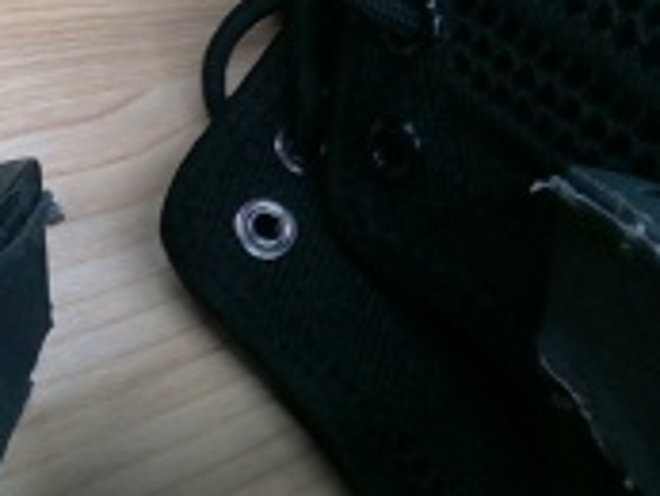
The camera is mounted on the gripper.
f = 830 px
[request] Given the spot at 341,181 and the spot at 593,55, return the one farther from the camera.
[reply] The spot at 341,181.
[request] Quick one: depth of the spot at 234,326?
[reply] 13.8cm.
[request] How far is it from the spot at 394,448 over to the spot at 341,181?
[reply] 4.4cm.
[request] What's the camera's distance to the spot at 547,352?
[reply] 10.2cm.
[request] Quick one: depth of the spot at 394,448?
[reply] 13.5cm.
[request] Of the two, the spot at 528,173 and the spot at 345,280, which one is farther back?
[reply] The spot at 345,280.
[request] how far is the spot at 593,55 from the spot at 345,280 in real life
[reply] 5.6cm.
